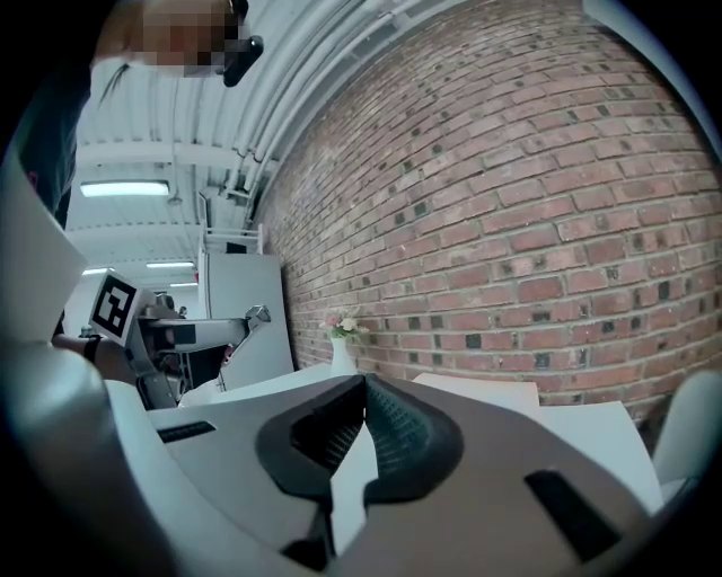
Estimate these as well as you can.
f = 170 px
**Question:** How much distance separates the camera from point (434,367)? Answer in centimeters.
**Answer:** 50.6

**Question:** From the camera, how far is point (284,200)? Answer in centimeters.
**Answer:** 136.5

**Question:** Need the camera-distance difference: point (232,227) minus point (311,195). Answer in centimeters.
**Answer:** 141.0

